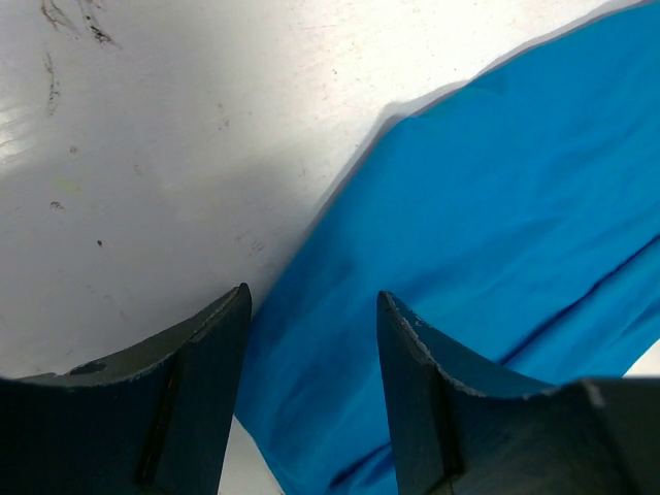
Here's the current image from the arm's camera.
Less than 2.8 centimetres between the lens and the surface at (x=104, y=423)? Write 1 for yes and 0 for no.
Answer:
0
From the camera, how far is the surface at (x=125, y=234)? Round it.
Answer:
12 centimetres
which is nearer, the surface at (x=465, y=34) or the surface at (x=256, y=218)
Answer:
the surface at (x=256, y=218)
